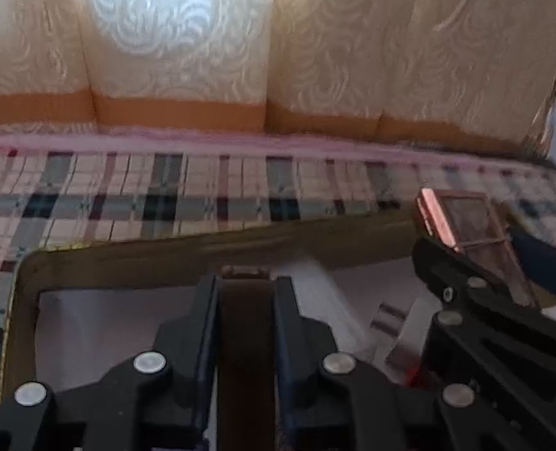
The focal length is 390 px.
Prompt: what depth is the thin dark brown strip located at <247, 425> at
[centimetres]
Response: 10.7

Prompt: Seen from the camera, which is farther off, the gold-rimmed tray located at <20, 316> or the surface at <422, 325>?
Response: surface at <422, 325>

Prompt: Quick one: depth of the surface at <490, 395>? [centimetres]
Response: 7.1

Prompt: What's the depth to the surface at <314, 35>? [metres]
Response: 0.272

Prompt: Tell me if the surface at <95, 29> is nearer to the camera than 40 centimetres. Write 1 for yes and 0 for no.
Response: 1

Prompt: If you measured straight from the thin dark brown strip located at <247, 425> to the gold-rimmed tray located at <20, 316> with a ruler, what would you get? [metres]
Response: 0.102

